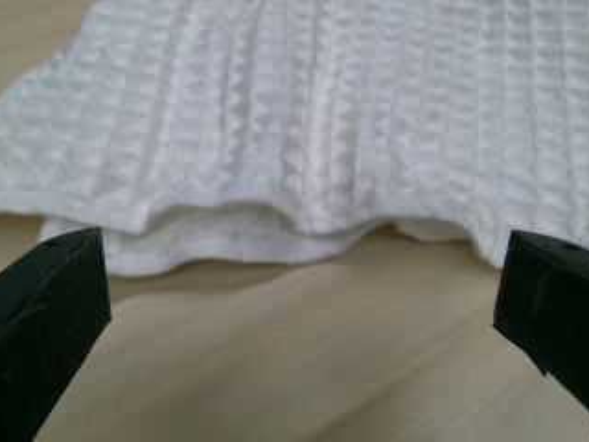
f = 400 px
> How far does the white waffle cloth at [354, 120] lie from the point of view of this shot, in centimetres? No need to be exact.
About 16 cm.
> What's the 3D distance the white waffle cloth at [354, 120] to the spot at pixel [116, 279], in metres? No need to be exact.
About 0.11 m.
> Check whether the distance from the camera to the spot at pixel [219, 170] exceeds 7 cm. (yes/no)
Yes.
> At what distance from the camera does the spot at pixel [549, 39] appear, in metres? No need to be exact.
About 0.19 m.
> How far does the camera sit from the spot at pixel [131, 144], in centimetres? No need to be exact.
About 15 cm.
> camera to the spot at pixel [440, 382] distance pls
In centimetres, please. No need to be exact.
About 12 cm.
